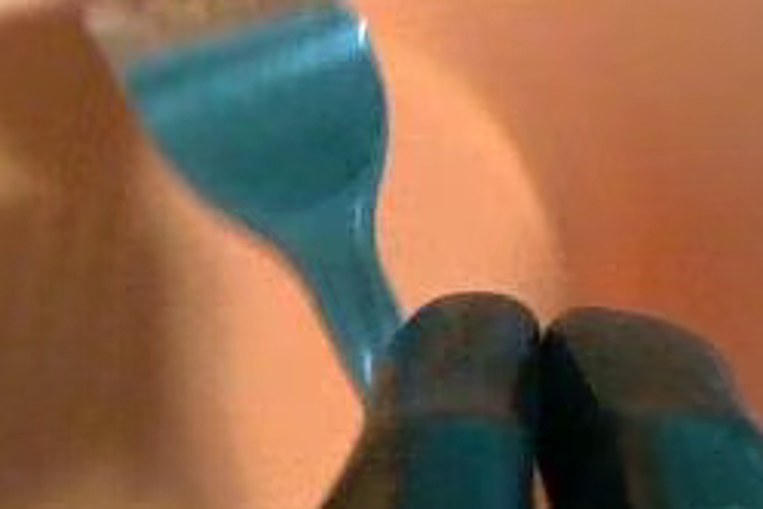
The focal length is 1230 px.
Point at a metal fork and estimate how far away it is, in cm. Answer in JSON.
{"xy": [243, 102], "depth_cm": 15.3}
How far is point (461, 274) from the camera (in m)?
0.17
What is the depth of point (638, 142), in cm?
17.7
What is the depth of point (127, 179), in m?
0.17
